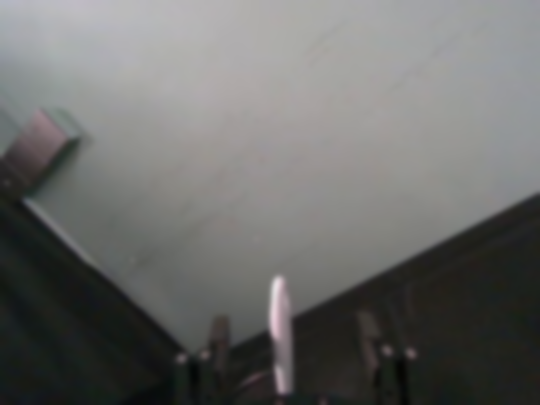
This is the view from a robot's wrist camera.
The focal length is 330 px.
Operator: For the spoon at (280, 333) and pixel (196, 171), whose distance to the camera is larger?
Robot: pixel (196, 171)
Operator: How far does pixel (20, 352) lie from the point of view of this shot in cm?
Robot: 75.3
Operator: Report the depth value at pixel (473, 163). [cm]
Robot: 64.3
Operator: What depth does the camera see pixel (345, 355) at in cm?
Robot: 36.9
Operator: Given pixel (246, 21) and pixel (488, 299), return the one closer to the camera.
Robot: pixel (488, 299)
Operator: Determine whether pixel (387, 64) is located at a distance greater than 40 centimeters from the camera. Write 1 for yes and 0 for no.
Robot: 1
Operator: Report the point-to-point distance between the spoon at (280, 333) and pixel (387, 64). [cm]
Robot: 57.3
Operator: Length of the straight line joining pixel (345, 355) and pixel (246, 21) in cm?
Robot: 57.6
